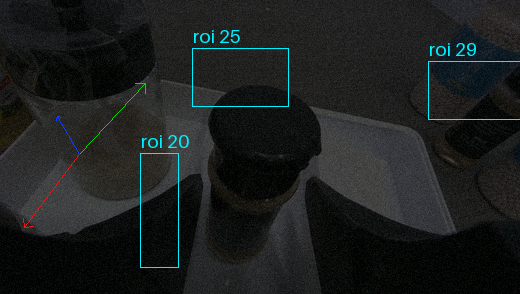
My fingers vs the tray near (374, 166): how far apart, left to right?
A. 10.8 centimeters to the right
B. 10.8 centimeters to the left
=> A.
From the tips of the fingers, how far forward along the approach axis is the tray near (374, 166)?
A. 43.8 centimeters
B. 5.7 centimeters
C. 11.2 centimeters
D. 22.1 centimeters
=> B.
